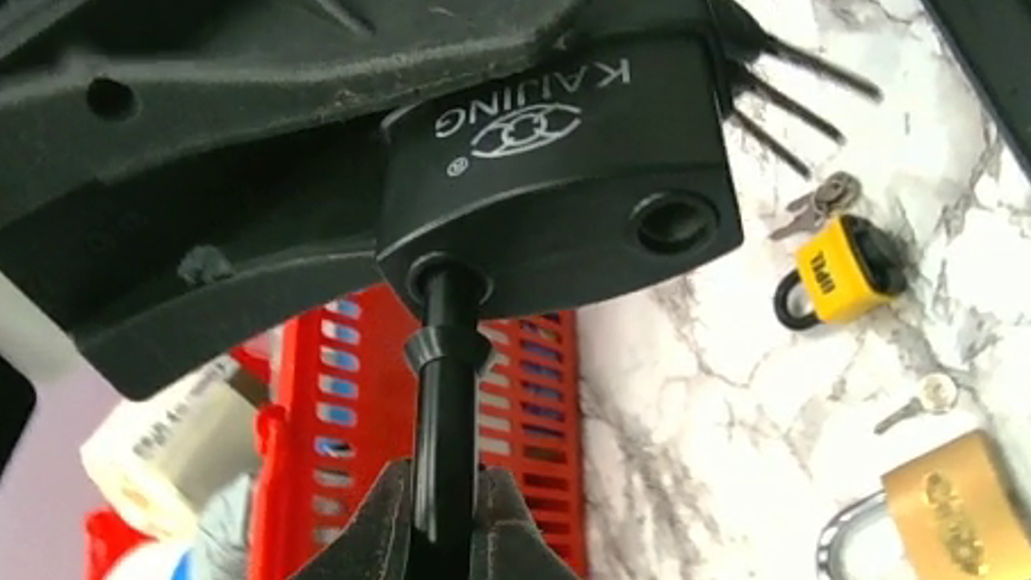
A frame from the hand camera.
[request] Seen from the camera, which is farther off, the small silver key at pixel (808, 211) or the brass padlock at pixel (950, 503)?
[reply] the small silver key
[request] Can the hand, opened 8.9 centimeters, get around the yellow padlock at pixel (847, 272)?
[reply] yep
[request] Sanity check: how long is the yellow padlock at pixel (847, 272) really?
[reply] 7.0 centimeters
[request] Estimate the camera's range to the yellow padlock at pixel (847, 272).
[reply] 43.8 centimeters
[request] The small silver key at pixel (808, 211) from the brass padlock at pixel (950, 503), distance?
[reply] 18.5 centimeters
